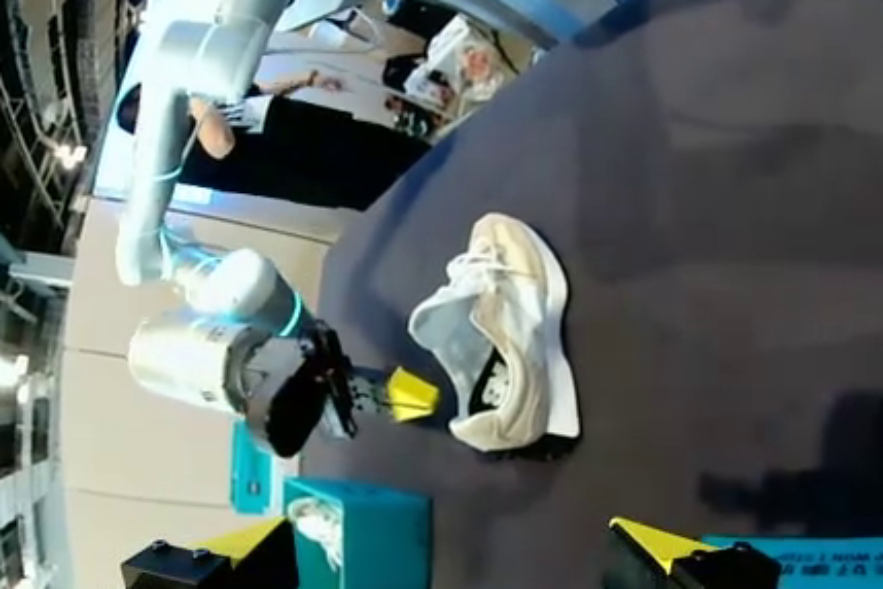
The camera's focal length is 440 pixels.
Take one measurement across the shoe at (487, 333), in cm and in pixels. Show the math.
Physical size ≈ 15.4 cm
Edges: (415, 340), (563, 326)
Size in the image = √((563 - 415)² + (340 - 326)²) = 149 px
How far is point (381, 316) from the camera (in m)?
0.85
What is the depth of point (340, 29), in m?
2.39
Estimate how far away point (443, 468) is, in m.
0.61
